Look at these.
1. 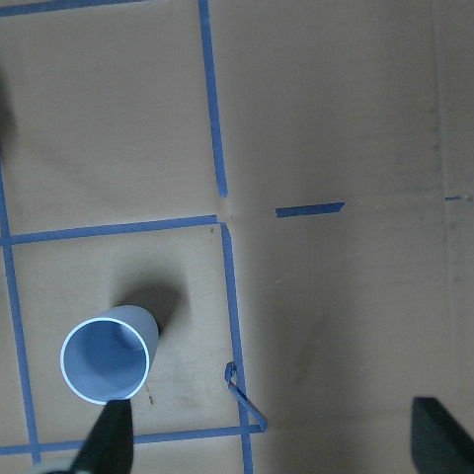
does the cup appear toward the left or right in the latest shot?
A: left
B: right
A: left
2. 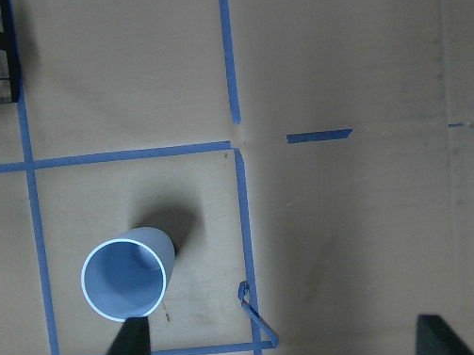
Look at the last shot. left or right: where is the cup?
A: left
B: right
A: left
